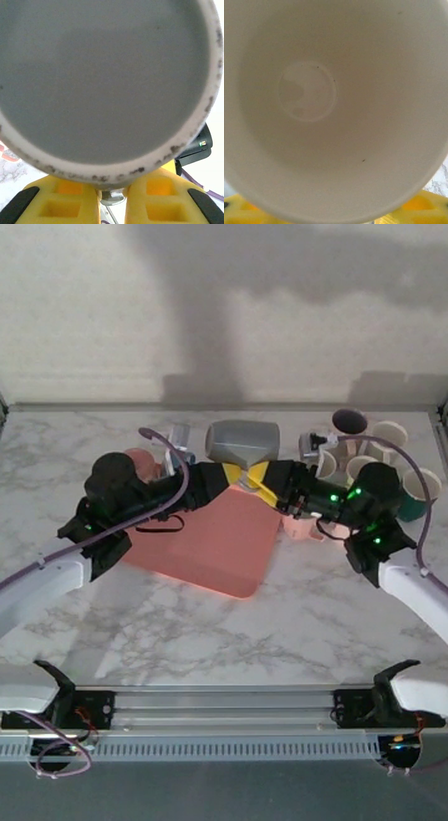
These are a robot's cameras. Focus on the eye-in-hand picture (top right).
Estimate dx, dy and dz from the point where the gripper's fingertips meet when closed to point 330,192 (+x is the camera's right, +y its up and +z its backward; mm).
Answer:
(-3, 8, 28)

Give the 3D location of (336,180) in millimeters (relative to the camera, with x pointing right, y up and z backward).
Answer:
(0, -27, -71)

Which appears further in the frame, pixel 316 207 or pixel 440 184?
pixel 440 184

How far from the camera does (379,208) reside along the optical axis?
0.056 meters

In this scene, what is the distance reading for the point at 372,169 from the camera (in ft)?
0.242

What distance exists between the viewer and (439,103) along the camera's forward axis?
6.5 cm

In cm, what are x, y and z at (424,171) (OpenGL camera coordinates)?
(3.0, -2.0, -6.0)

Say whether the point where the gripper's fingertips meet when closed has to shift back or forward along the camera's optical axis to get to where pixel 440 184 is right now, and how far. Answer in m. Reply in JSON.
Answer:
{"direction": "forward", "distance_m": 0.383}

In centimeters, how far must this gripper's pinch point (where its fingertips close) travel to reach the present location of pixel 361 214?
3.9

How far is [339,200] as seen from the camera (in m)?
0.061

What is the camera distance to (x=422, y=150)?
66 millimetres

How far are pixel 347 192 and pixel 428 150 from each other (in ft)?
0.105

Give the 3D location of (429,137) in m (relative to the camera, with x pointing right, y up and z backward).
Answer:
(0.034, -0.009, -0.066)

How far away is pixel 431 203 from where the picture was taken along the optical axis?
0.063 m

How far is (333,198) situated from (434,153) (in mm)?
38

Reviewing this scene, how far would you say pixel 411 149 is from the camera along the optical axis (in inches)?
2.77

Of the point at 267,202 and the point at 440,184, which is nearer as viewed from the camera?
the point at 267,202

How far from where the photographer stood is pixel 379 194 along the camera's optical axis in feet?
0.203

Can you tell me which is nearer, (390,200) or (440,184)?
(390,200)

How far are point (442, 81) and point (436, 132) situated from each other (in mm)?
18

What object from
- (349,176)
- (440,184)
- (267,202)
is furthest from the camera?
(440,184)

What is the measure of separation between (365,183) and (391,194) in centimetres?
1.1

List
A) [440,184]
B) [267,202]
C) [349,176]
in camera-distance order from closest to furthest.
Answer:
[267,202] < [349,176] < [440,184]

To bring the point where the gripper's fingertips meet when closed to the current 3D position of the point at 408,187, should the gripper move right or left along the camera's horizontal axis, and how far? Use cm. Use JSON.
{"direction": "right", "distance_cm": 2.2}

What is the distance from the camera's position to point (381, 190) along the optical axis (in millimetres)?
63
